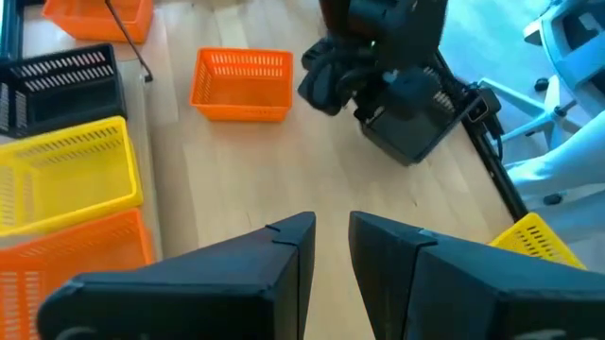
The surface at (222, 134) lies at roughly 50.5 cm from the camera.
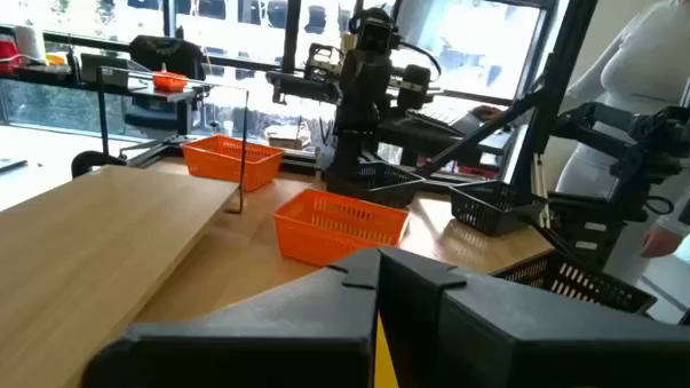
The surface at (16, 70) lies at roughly 203.2 cm from the camera.
